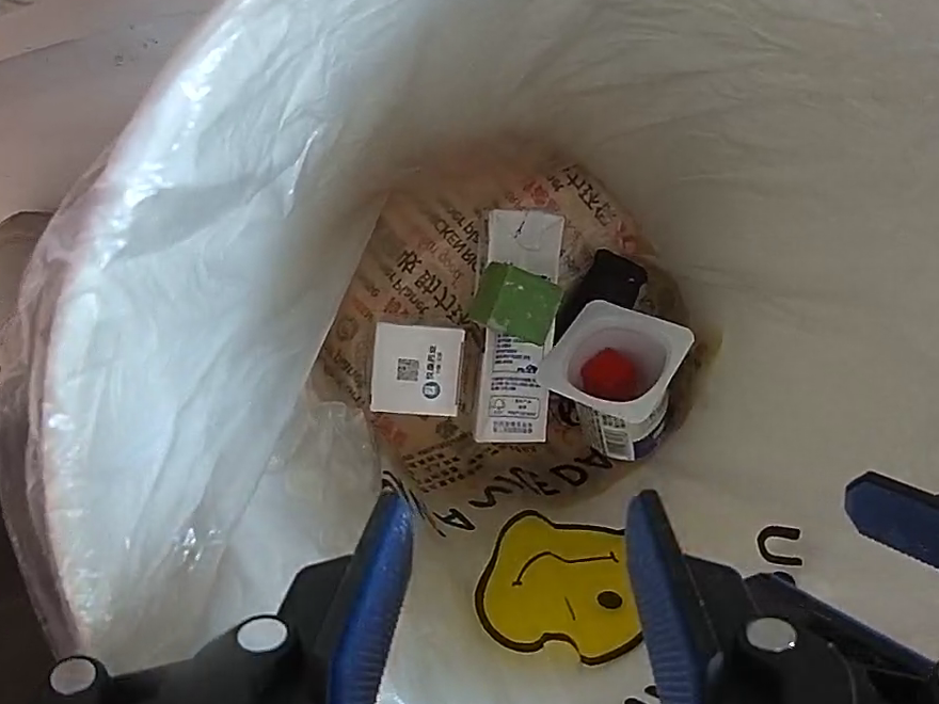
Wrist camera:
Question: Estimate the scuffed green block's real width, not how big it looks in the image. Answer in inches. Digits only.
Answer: 1.5

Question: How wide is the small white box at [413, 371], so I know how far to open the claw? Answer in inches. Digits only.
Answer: 1.6

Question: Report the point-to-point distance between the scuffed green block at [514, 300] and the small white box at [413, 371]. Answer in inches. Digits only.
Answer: 2.3

